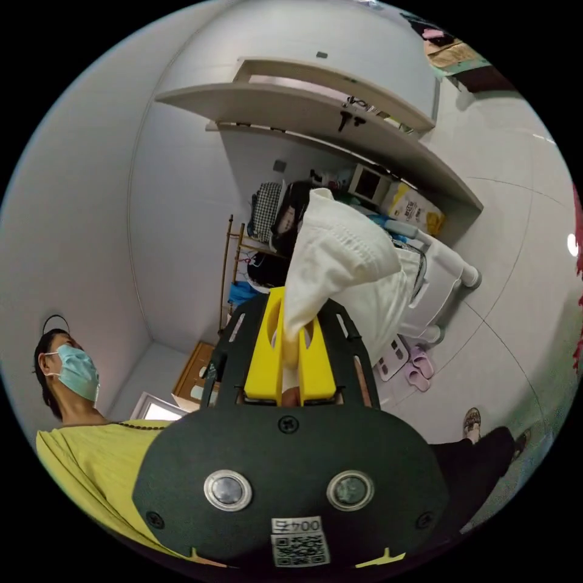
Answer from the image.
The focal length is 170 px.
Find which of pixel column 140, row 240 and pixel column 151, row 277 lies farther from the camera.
pixel column 151, row 277
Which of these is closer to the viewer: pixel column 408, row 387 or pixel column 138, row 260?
pixel column 408, row 387
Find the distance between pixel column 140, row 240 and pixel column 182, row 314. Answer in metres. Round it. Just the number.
1.8
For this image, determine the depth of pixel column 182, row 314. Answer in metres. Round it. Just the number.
3.3
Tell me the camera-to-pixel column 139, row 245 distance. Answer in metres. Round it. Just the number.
2.4
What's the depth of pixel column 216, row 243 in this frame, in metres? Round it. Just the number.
2.5
